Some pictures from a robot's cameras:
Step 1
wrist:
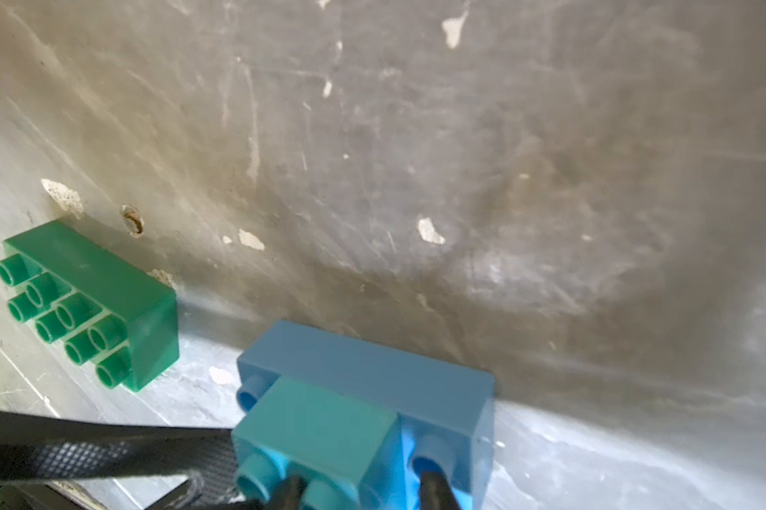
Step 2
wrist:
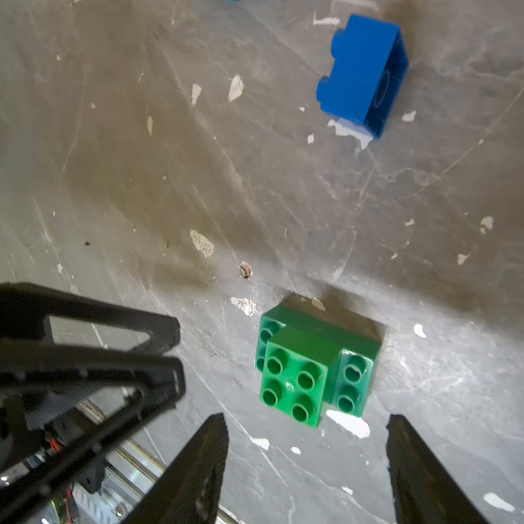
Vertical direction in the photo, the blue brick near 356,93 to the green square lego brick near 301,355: down.
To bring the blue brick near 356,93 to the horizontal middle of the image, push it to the left.
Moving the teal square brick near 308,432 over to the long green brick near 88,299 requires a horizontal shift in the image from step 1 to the left.
